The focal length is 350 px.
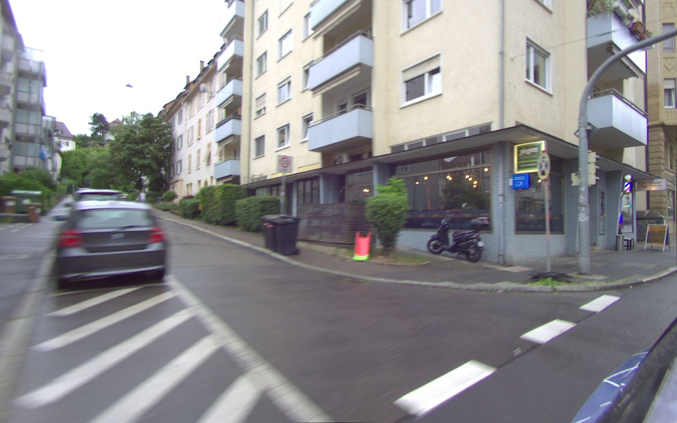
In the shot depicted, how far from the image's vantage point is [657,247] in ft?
48.8

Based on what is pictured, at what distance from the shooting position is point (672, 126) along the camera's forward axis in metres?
20.9

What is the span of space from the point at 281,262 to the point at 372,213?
9.09 ft

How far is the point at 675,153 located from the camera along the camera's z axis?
74.4 ft

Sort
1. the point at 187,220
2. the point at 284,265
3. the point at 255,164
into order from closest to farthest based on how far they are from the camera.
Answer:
1. the point at 284,265
2. the point at 187,220
3. the point at 255,164

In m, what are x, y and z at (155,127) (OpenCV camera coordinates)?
(-22.52, -9.75, 44.19)

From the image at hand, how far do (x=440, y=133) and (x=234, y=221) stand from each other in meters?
12.0

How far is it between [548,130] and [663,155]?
1531 centimetres

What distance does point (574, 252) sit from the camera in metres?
12.0

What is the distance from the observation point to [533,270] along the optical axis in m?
8.80

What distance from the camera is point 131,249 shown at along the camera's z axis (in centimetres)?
571

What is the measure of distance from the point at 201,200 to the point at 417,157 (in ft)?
46.1

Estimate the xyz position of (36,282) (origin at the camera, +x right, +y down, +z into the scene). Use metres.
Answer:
(-4.97, 1.20, 5.85)

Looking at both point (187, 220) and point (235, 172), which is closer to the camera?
point (187, 220)

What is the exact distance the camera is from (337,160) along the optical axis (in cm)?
1549

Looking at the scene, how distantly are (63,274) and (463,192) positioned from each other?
14.0 metres

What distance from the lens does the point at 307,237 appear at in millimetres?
12559

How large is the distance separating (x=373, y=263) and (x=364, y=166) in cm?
636

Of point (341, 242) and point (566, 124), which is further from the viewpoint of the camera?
point (566, 124)

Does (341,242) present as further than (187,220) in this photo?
No

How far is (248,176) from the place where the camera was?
24824mm

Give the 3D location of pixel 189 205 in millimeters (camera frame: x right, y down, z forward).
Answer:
(-9886, -139, 23870)

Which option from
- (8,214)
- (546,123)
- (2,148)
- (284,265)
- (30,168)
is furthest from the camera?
(30,168)
